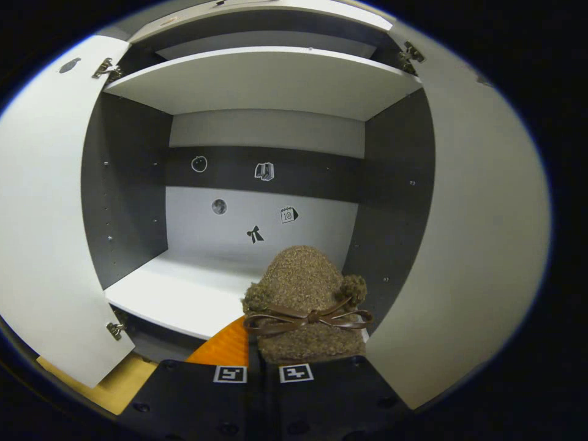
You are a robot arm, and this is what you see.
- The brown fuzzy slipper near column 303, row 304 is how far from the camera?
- roughly 5.0 in
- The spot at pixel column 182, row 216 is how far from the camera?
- roughly 18.3 in
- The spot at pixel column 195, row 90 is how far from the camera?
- roughly 10.4 in
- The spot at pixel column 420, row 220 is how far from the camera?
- roughly 7.7 in
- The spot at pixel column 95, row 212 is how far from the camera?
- roughly 7.9 in
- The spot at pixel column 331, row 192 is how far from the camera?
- roughly 18.4 in
